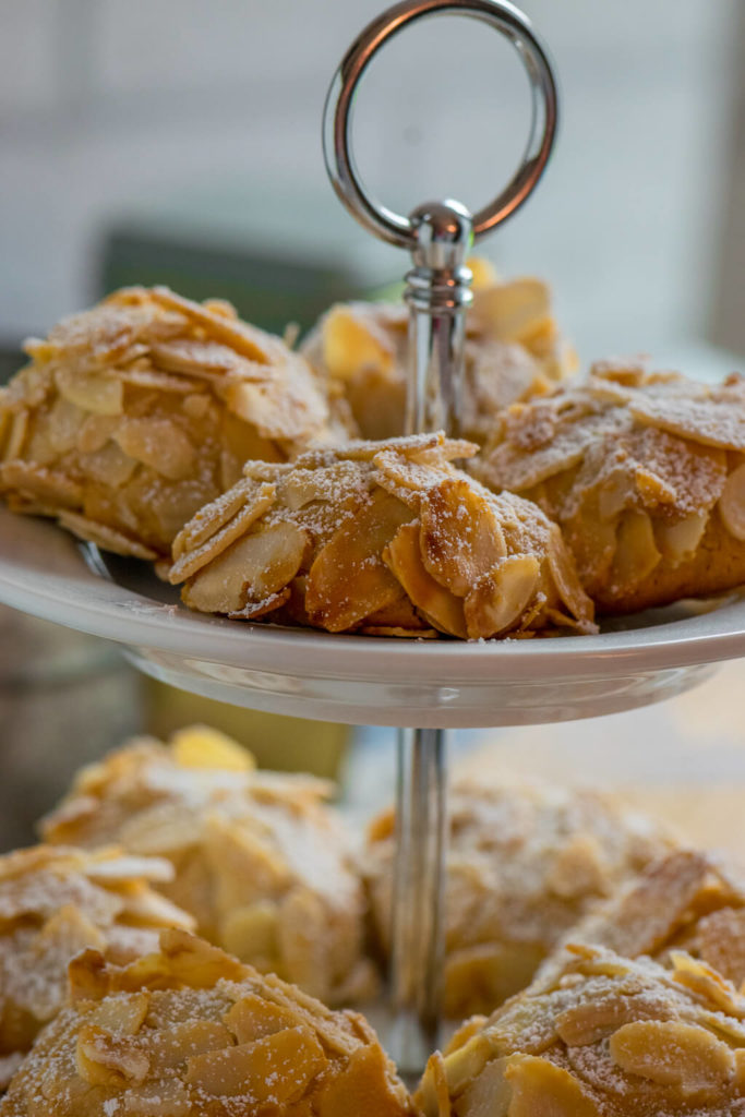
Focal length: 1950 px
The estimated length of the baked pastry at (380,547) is 7 cm.
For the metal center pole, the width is 1 cm.
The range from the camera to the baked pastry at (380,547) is 35 cm.
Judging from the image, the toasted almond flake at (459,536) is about 2 cm long.
